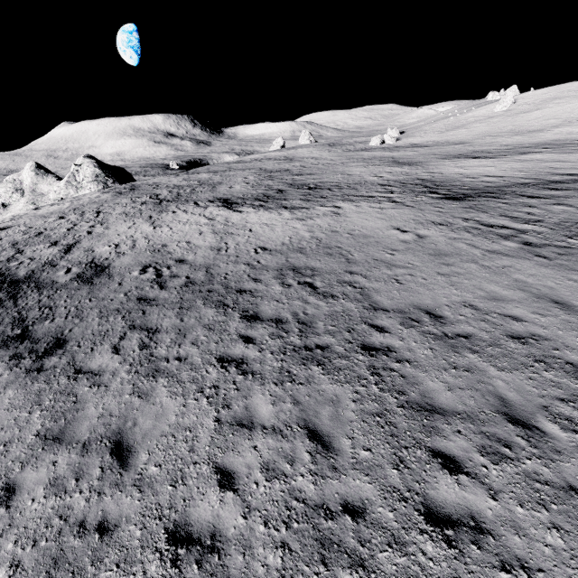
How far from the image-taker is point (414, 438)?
576 centimetres

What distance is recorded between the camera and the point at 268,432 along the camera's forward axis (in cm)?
614

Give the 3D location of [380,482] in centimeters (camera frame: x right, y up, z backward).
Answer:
(162, -342, -510)

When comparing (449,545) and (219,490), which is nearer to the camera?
(449,545)

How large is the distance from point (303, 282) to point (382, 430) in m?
7.05

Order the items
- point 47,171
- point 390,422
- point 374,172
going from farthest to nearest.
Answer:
point 47,171, point 374,172, point 390,422

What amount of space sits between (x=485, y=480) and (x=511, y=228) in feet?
50.1

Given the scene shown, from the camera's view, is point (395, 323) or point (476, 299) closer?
point (395, 323)

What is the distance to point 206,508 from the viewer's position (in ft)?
16.3

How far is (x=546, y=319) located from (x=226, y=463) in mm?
9828

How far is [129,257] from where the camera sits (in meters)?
16.5

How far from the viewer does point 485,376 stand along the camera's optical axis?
700cm

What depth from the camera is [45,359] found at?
8.90 m

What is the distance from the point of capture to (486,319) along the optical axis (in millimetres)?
8945

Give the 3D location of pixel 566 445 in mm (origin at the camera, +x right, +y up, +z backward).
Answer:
(5195, -2931, -5406)

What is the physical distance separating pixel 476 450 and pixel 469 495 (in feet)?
3.03

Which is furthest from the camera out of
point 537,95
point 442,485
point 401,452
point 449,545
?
point 537,95

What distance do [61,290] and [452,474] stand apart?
1599 cm

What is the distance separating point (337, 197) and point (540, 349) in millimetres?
21502

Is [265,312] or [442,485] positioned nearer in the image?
[442,485]

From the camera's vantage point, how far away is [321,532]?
4539mm

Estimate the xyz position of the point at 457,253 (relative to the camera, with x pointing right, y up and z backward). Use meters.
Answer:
(7.85, 1.66, -13.46)

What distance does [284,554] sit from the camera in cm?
434
